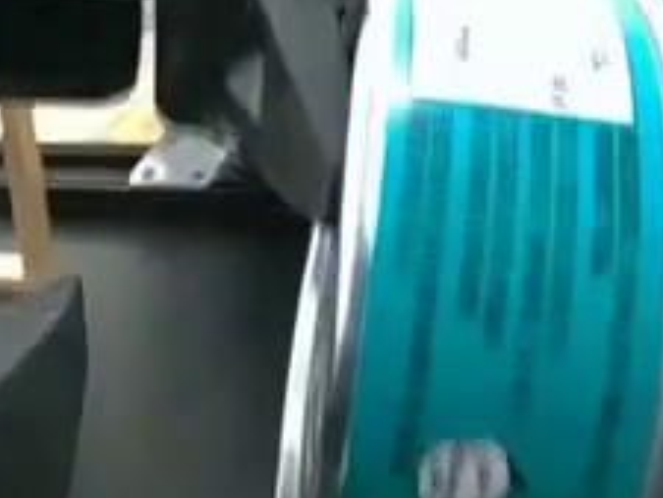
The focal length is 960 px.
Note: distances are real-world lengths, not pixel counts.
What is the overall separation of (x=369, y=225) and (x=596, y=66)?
0.03 meters

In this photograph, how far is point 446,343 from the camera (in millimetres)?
84

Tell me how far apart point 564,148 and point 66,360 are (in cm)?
5.2

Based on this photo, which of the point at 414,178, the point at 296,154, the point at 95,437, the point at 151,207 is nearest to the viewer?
the point at 414,178

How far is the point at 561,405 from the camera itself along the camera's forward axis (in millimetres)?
85

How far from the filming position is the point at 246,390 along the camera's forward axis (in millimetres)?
415

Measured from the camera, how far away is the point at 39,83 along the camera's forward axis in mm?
205

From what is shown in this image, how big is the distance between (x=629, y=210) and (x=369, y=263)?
2.3 centimetres

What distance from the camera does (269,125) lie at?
0.14 meters

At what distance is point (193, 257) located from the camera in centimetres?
51.7

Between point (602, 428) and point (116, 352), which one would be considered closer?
point (602, 428)

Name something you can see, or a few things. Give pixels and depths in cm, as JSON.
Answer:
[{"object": "teal tin", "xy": [499, 307], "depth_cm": 8.4}]

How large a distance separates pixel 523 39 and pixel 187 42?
0.09 metres

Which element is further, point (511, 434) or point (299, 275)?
point (299, 275)

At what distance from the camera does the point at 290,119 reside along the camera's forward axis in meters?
0.13

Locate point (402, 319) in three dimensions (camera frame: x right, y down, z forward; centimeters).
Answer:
(0.6, 0.6, 8.4)

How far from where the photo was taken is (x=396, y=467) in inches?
3.40

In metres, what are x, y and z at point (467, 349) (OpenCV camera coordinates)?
(0.011, 0.008, 0.084)
